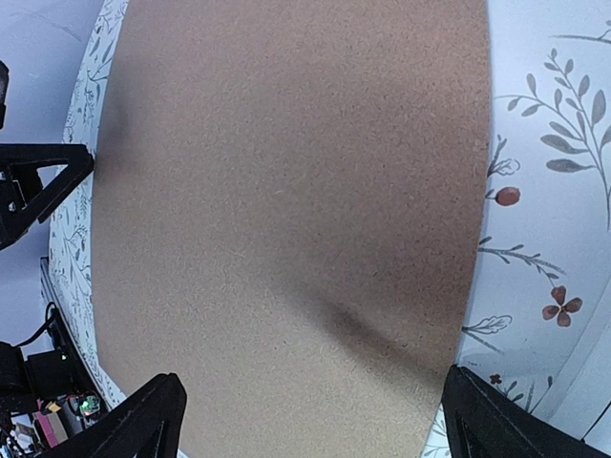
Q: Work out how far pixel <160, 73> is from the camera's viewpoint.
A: 18.8 centimetres
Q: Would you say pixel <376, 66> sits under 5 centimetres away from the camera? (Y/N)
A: N
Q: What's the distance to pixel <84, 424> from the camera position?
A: 33.6 centimetres
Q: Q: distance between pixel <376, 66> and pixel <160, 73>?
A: 15.4 centimetres
